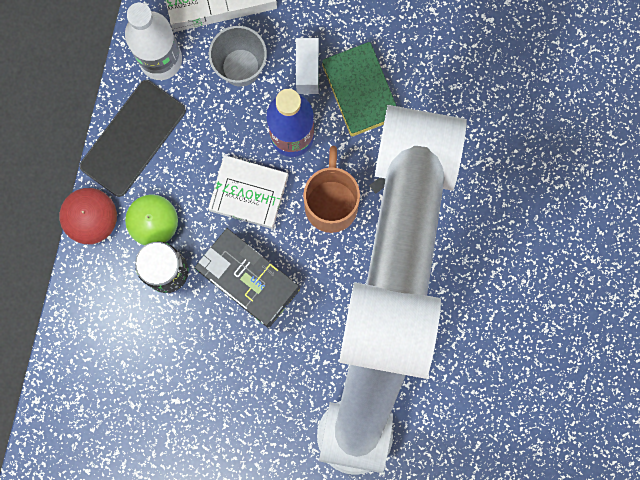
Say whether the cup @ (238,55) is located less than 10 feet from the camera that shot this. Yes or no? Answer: yes
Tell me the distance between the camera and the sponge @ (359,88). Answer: 6.4 feet
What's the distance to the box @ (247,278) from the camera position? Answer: 6.2 feet
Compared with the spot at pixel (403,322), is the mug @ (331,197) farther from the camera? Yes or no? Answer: yes
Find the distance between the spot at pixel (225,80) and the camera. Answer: 6.4 feet
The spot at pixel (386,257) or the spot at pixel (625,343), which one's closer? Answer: the spot at pixel (386,257)
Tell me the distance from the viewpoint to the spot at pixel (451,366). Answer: 6.4 feet
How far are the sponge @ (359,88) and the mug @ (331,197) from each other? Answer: 0.5 feet
